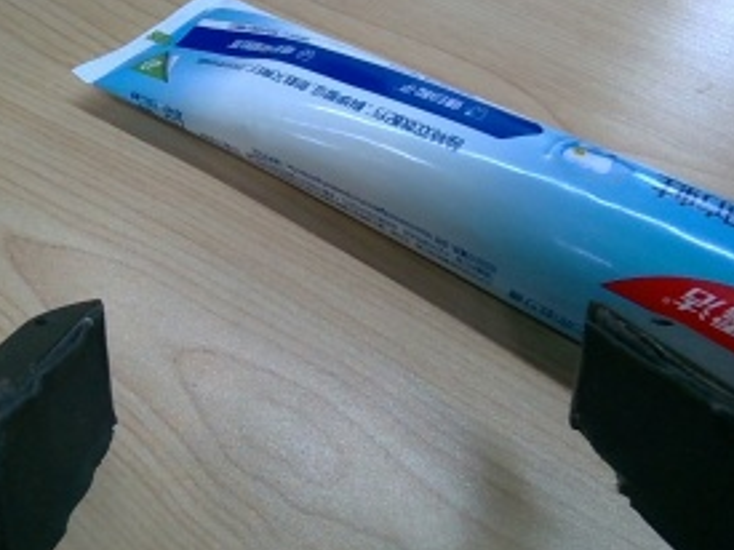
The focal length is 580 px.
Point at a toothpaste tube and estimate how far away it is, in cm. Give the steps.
Position in the image: (559, 222)
Endpoints: (455, 269), (517, 116)
Size in pixels = sqrt((517 - 455)^2 + (269 - 116)^2) = 165 px
Actual size: about 3.5 cm
Depth = focal length * actual size / size in pixels = 580 * 3.5 / 165 = 12.3 cm
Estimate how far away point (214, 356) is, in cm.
13.2
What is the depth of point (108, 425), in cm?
9.1
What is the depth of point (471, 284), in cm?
14.1
